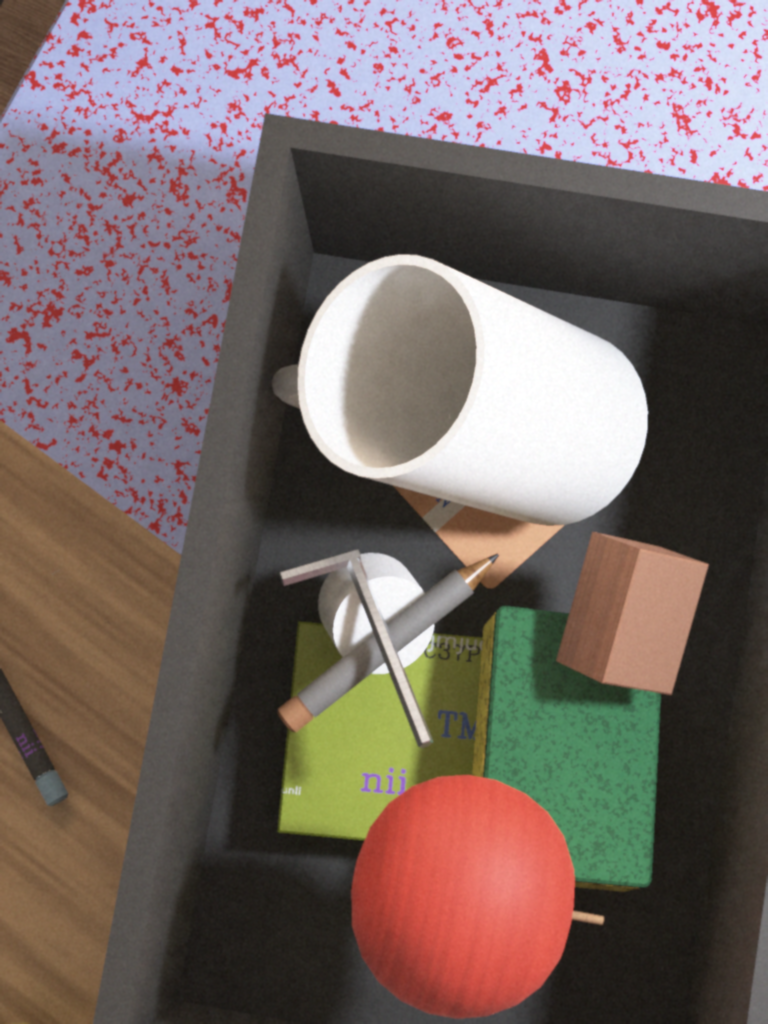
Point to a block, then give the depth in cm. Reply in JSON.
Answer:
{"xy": [631, 614], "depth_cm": 58.4}

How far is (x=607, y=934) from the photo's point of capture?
66.4 centimetres

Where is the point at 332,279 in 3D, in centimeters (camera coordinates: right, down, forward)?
(-1.9, -8.8, 70.3)

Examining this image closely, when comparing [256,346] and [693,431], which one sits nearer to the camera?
[256,346]

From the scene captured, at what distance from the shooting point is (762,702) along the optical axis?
61.1 centimetres

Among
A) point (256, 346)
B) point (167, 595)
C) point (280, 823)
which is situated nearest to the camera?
point (256, 346)

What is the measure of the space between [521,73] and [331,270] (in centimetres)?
10.7

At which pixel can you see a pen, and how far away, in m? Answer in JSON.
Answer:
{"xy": [370, 650], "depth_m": 0.616}

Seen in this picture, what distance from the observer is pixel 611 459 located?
62.4 centimetres

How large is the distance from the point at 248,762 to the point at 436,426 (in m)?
0.141

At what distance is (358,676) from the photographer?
24.27 inches

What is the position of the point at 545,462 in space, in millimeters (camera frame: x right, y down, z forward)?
(52, -16, 596)

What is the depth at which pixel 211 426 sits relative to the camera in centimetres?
57.6

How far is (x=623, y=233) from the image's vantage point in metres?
0.617

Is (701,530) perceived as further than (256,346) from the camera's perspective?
Yes

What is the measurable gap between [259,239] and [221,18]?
0.176m

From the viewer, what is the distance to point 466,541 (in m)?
0.686

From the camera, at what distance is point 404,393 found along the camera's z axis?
635 millimetres
